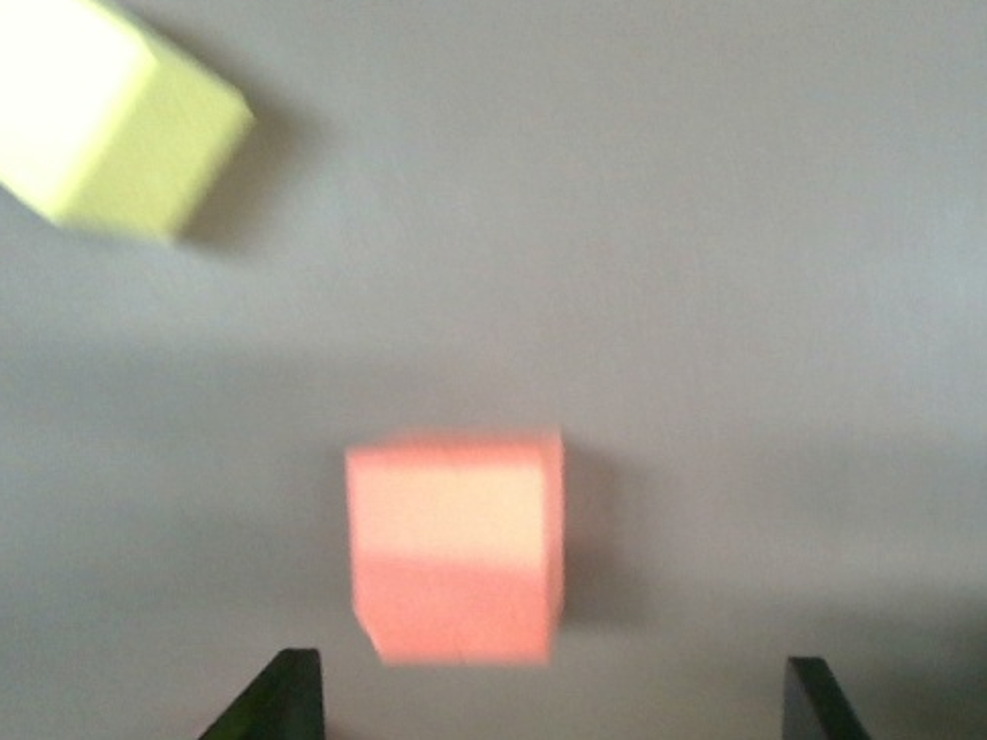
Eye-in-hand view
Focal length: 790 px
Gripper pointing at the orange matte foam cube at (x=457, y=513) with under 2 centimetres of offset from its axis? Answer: no
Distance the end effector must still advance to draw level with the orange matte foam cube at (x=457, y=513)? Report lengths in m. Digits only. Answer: 0.070
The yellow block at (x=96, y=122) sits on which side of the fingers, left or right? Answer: left
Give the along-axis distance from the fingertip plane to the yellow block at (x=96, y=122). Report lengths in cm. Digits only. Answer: 7.6
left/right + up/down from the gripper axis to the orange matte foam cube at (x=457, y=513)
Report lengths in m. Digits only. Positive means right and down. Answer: [-0.033, -0.023]
